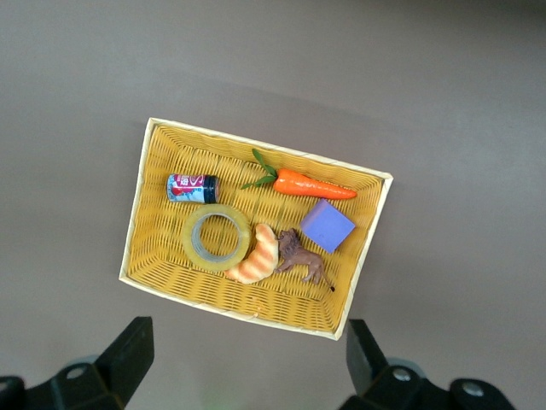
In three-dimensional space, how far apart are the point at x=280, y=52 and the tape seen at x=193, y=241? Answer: approximately 347 mm
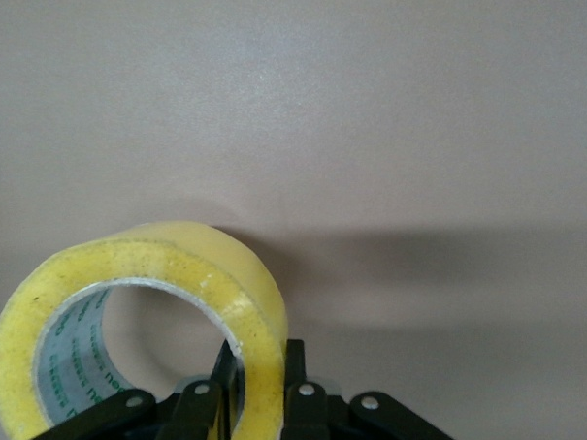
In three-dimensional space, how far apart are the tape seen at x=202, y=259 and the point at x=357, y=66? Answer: approximately 133 mm
